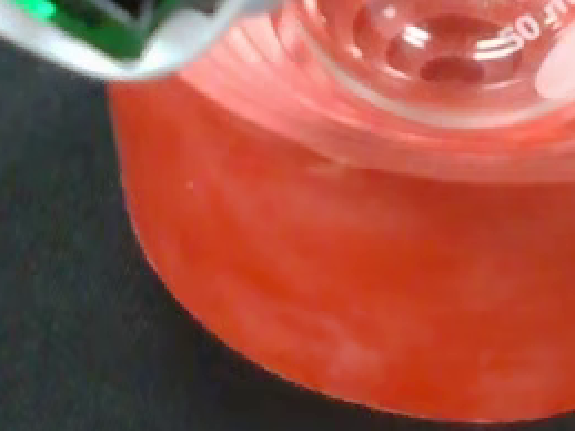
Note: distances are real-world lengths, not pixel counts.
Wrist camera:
Question: How far is point (96, 152) from point (369, 34)? Tell me briefly.
Answer: Just about 52 millimeters.

Question: I want to know how far point (205, 429) is from the camera. Tell me briefly.
Answer: Maybe 168 millimeters.

Question: From the camera's point of view, is point (96, 152) or point (274, 292) farther away? Answer in a sentence.
Answer: The farther one is point (96, 152).

Question: how far point (389, 416) from point (296, 47)
Tell me briefly.
Answer: Looks like 47 millimeters.

Question: What's the z-distance of point (369, 34) from the camera? Answer in a sentence.
Answer: Its depth is about 161 millimeters.

Question: Depth check: which is nearer the camera, point (389, 416) or point (258, 183)? Answer in a sentence.
Answer: The closer one is point (258, 183).

Question: How far does the camera sit from point (296, 47)? Tell me briefly.
Answer: Around 162 millimeters.

